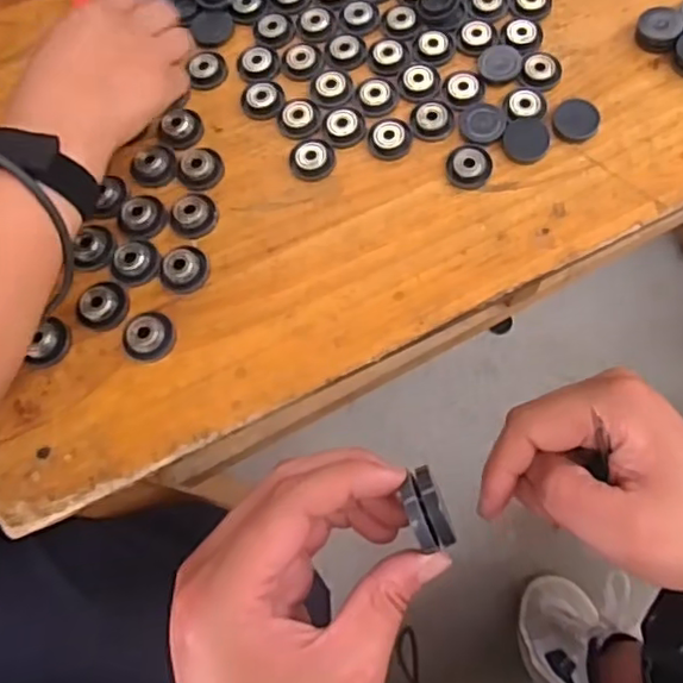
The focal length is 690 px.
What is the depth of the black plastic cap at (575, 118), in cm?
49.2
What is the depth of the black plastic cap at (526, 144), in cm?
48.7
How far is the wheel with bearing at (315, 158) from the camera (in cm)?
49.1
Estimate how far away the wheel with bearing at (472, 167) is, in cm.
48.1
